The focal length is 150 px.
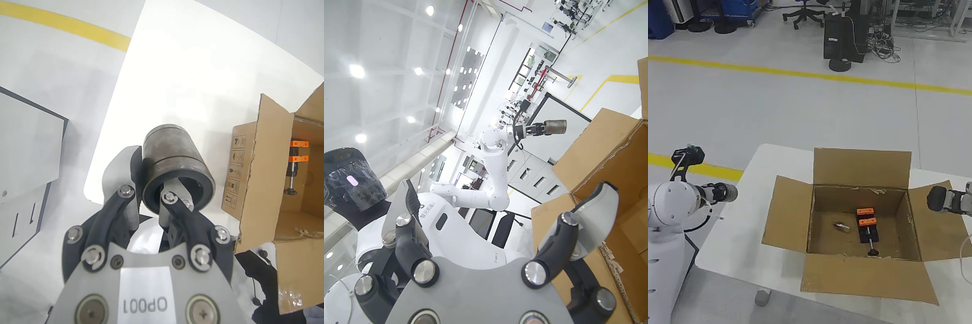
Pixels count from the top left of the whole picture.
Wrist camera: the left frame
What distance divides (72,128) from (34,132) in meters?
0.330

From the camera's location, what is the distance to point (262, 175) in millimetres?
218

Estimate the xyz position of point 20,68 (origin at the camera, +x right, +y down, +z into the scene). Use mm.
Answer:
(-860, -571, 765)

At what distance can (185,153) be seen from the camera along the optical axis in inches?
4.35

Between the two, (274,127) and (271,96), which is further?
(271,96)

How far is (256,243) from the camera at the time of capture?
233 mm

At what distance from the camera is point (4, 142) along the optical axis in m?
0.407

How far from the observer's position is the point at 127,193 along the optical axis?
0.091m

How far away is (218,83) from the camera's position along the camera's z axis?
0.400 meters

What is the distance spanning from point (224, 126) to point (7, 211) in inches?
34.17

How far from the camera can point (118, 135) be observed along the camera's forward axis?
0.353 m

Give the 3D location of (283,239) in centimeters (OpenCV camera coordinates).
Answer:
(23.1, 14.7, 28.0)

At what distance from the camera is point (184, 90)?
38.0cm

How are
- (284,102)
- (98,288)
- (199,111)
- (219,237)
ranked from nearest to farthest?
(98,288) < (219,237) < (199,111) < (284,102)

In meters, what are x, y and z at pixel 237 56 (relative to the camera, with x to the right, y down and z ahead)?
(0.215, -0.297, 0.407)

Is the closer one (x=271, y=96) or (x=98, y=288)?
(x=98, y=288)

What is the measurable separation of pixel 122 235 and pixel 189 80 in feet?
1.318

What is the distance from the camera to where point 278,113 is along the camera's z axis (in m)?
0.225

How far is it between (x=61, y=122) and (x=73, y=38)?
54.7cm

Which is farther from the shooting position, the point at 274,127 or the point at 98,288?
the point at 274,127

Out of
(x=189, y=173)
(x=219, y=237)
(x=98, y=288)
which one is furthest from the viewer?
(x=189, y=173)

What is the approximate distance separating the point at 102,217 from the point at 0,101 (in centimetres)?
56.7

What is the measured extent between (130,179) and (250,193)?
0.599ft
